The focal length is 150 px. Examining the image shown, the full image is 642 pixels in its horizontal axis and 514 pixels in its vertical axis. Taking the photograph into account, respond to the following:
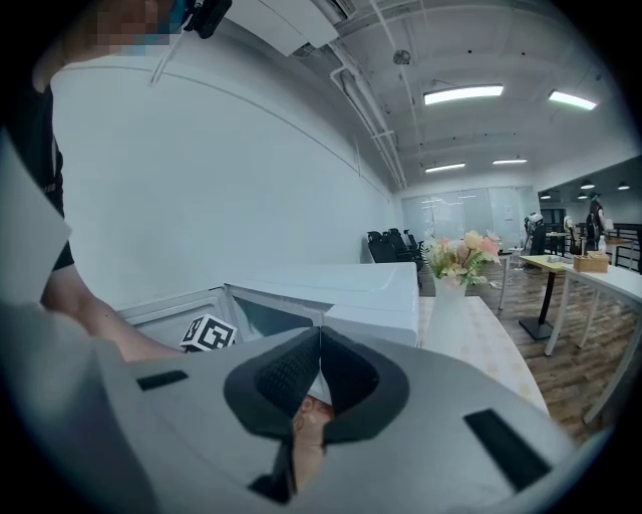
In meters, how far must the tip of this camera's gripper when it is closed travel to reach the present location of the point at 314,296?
0.111

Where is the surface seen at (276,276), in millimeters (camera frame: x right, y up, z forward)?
(-123, -62, 403)

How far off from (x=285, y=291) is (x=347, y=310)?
0.134 m

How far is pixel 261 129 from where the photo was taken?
2.671 ft

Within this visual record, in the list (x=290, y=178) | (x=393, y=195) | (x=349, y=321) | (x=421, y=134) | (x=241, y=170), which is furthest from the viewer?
(x=393, y=195)

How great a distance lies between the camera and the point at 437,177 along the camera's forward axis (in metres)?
3.827

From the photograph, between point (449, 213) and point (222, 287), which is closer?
point (222, 287)

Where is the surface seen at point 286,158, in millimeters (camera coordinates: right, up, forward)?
(-262, 718, 1012)

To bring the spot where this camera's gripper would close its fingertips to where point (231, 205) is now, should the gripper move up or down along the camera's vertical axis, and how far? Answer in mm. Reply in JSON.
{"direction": "up", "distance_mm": 302}

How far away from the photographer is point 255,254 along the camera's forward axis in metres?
0.809

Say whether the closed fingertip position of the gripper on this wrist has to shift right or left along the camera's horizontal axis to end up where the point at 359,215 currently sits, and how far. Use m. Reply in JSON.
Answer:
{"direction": "right", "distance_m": 0.564}

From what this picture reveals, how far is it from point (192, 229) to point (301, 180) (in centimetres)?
87.2

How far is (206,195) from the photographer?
0.585 m

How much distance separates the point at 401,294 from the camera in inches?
7.08

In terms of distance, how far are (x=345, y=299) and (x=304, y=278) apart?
163 millimetres

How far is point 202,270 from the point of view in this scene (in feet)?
1.879

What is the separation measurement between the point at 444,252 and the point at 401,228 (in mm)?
5459

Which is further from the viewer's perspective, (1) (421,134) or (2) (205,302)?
(1) (421,134)

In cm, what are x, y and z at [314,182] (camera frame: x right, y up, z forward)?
(-6.2, 64.2, 128.3)

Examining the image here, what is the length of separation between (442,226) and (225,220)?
556.8cm

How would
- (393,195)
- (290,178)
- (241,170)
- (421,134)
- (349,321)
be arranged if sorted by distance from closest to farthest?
(349,321)
(241,170)
(290,178)
(421,134)
(393,195)

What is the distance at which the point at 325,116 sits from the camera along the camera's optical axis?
1.503 m

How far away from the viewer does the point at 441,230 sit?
4088 mm

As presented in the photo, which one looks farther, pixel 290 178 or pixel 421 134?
pixel 421 134

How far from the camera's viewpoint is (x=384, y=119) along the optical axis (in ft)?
5.660

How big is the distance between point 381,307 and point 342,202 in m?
1.694

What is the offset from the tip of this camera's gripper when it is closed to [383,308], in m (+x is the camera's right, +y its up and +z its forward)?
(0.075, -0.007, 0.046)
